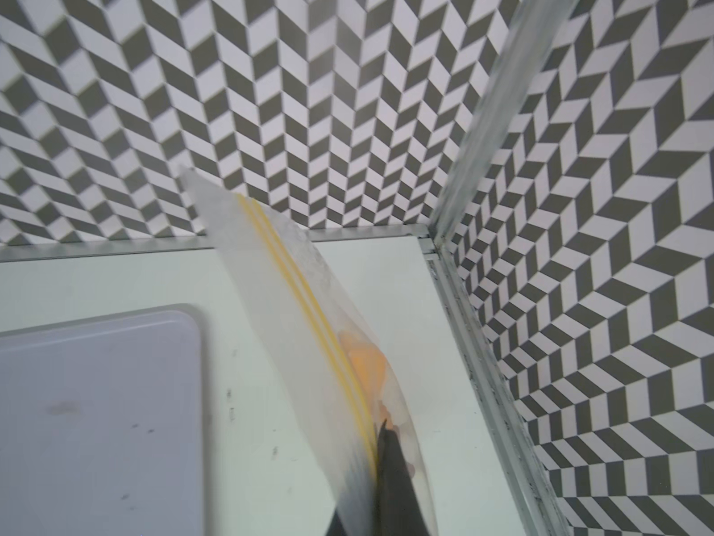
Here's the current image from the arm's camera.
What's the spatial distance between the surface at <367, 270> and the surface at <588, 66>, in cm? Roughly is fine. Don't use digits.
twenty-eight centimetres
Can you tell how much farther the camera is from the surface at <367, 270> than from the surface at <77, 62>, in cm? Roughly is fine. Don't use digits.
sixteen centimetres
depth from camera for the surface at <184, 132>
(Unit: cm) Roughly is fine. Don't use digits.
thirty-one centimetres
Please determine how far apart the surface at <184, 132> and the surface at <77, 62> are. (Unit: cm) Roughly is fine. Don't use digits.
nine centimetres
What is the distance between the camera and the surface at <94, 433>, in cm? Roughly is fine. Don't use digits.
twenty-five centimetres
Is the surface at <588, 66> nearer to the camera than the surface at <478, 356>, or the other way round?
the surface at <588, 66>
How far off is the surface at <361, 195> from whoever took this picture, in cm? Roughly is fine. Don't use digits.
forty-two centimetres
